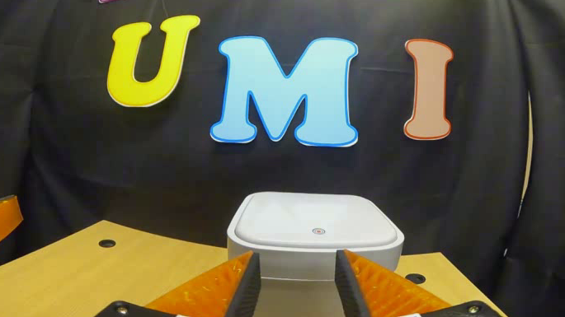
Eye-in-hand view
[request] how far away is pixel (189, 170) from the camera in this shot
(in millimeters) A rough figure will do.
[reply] Approximately 667 mm.
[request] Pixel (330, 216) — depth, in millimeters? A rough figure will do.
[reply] Approximately 336 mm.
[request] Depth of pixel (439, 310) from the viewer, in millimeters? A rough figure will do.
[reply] Approximately 67 mm.
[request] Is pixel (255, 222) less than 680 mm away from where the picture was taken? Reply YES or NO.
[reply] YES.
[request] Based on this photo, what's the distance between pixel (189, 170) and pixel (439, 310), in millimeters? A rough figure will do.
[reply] Approximately 672 mm.
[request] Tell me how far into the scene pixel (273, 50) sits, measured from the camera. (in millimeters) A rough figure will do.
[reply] Approximately 593 mm.
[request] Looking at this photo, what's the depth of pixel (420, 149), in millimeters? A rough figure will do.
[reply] Approximately 622 mm.
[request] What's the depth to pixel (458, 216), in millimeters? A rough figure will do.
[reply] Approximately 647 mm.
